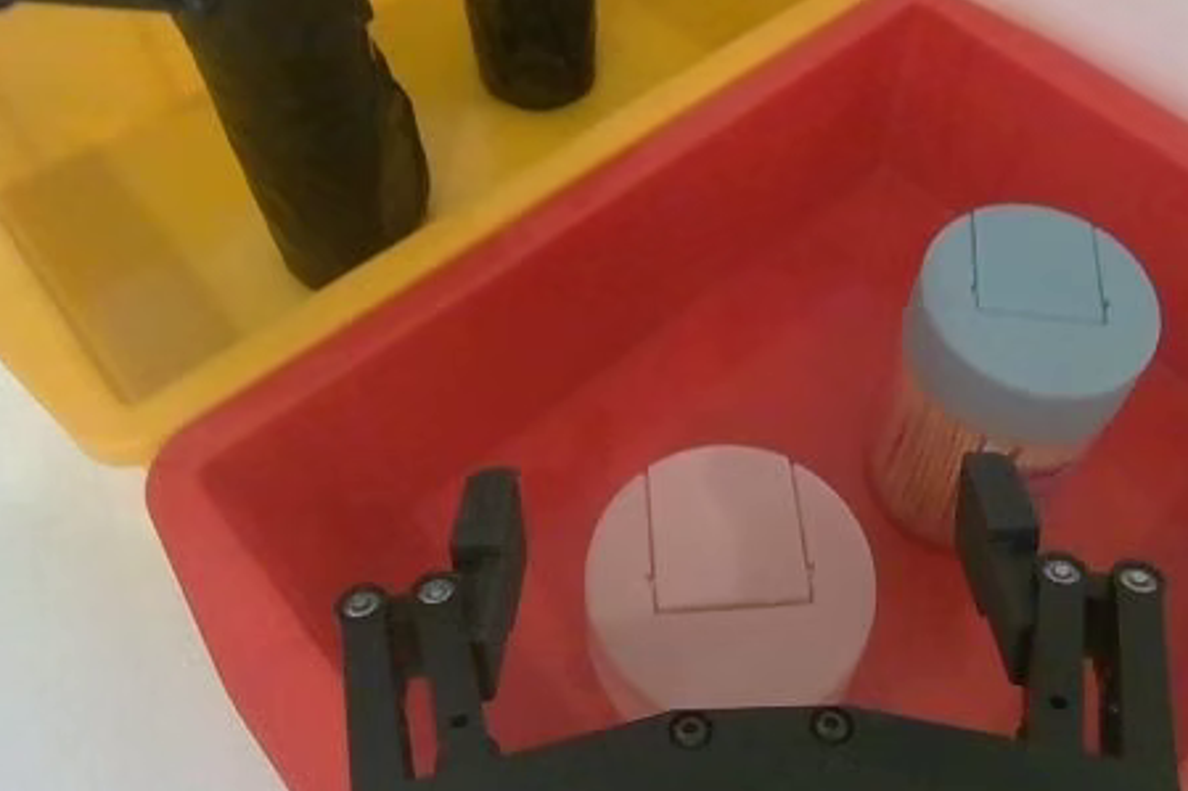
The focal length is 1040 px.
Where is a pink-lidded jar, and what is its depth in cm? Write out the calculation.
Pixel: (723, 607)
Endpoints: (586, 587), (871, 566)
Apparent size = sqrt((871 - 586)^2 + (587 - 566)^2) = 286 px
Physical size ≈ 4.7 cm
Distance from the camera = focal length * physical size / apparent size = 1040 * 4.7 / 286 = 17.1 cm
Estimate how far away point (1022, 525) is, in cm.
15.6
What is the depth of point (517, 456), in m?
0.271
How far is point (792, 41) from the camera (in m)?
0.277
